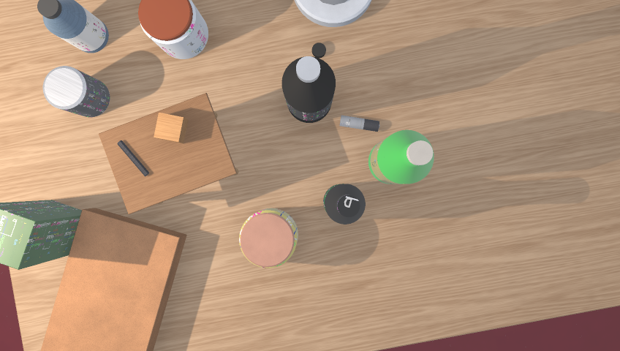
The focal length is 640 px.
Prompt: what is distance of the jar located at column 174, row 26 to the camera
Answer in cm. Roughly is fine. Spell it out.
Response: ninety-five centimetres

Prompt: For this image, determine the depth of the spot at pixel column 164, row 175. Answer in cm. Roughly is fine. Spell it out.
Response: ninety-four centimetres

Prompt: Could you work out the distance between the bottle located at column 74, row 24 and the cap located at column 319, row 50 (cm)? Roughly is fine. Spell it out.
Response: thirty-nine centimetres

